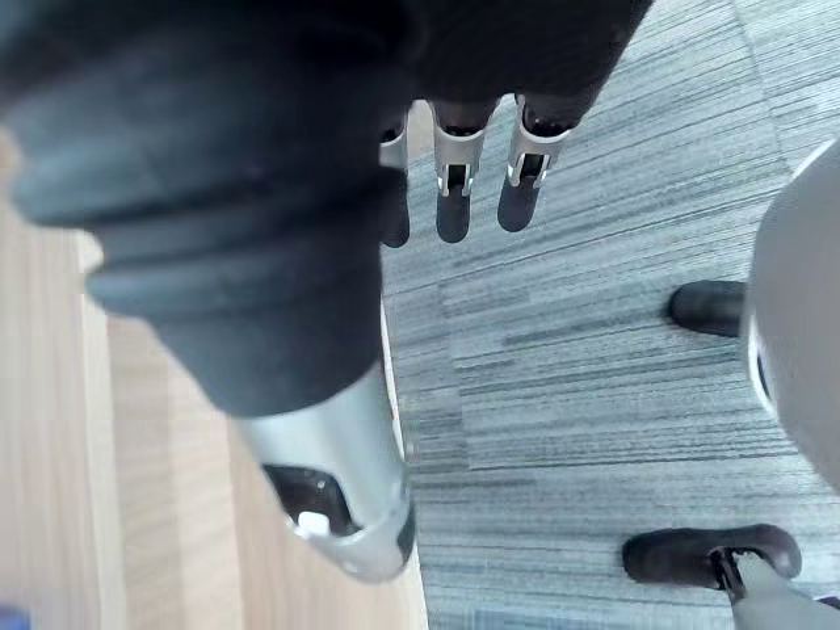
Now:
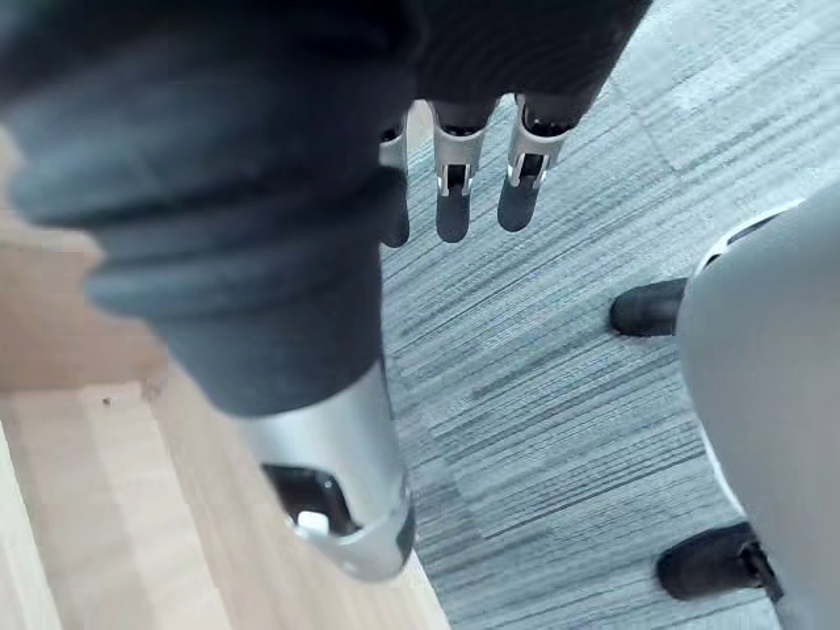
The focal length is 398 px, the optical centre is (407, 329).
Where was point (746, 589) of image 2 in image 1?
[704, 591]
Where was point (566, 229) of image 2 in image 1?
[654, 202]
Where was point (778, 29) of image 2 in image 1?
out of view
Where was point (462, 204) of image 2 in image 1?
on the gripper
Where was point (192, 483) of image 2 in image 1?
hidden
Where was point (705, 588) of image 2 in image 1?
[664, 577]
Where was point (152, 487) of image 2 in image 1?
hidden
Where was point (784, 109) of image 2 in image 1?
out of view
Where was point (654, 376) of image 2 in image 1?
[693, 372]
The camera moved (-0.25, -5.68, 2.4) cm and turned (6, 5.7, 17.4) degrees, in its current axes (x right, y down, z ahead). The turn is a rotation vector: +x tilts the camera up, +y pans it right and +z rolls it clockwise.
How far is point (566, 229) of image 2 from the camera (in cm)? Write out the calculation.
Same point in image 1: (654, 202)
Lens distortion: small
Without the rotation = (654, 202) rotated by (-6, -5.7, -17.4) degrees = (557, 195)
Disparity in y = 195 - 229 = -34 px
Pixels from centre = 195 - 329 = -134 px
Depth = (focal length * move down - pixels from centre * move ahead) / disparity = (398 * (-5.68) - (-134) * 2.4) / (-34) = (-2260.64 - (-321.6)) / (-34) = -1939.04 / (-34) = 57.0 cm
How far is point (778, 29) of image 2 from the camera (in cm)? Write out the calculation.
Same point in image 1: out of view, so can't triangulate
Depth ~ 48.3 cm
